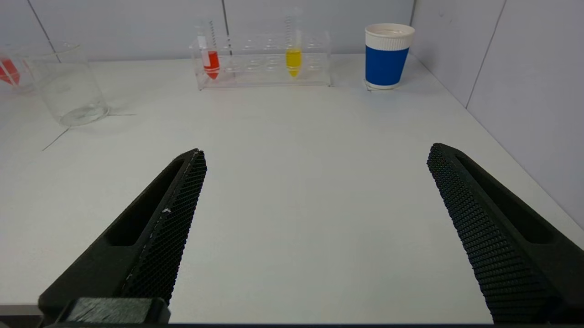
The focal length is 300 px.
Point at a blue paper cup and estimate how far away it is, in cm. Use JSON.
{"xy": [388, 37], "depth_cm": 44.2}
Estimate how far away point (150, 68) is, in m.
0.624
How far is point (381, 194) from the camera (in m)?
0.306
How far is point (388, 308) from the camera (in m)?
0.212
